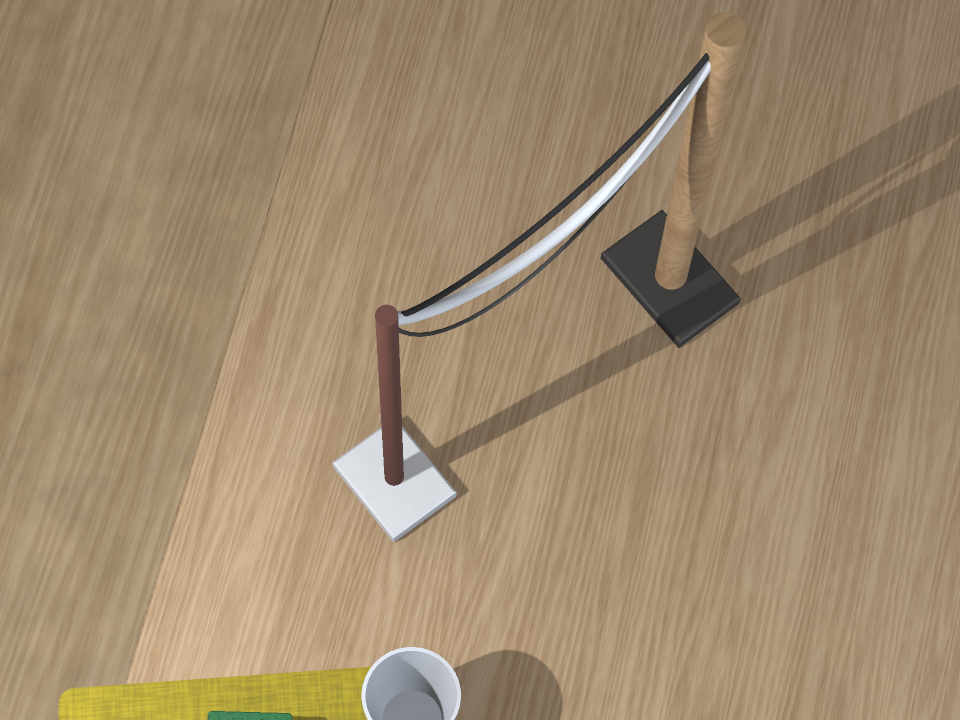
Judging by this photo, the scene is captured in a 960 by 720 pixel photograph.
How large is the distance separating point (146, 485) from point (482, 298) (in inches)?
34.86

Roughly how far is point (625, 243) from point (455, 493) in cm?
26.5

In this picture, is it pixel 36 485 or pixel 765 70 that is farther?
pixel 36 485

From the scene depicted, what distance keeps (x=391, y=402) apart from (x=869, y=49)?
2.038ft

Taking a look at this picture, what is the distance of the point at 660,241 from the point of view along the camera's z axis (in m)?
2.094

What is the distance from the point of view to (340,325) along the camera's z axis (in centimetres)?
207.7

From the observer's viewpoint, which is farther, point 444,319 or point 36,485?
point 36,485

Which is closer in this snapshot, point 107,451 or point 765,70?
point 765,70

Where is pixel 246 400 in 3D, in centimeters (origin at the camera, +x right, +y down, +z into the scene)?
(-19.4, 3.4, 205.1)

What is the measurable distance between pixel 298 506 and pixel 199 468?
0.088m

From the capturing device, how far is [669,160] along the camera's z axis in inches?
84.23

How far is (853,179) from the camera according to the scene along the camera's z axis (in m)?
2.136

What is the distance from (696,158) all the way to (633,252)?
0.826 feet

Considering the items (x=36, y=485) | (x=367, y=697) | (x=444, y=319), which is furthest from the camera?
(x=36, y=485)

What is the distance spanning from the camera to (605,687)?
6.452 ft

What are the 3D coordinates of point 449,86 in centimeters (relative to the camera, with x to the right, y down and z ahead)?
(-2.7, -24.0, 216.2)

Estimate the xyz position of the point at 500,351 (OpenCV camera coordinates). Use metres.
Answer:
(0.017, -0.007, 2.071)

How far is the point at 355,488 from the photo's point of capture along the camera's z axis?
2.009 meters

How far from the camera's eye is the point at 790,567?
2.006m

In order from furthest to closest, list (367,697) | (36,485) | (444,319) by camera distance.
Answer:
(36,485) → (444,319) → (367,697)

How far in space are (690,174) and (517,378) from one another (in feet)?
0.906

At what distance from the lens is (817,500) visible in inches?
79.82

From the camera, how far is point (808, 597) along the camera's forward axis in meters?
1.997
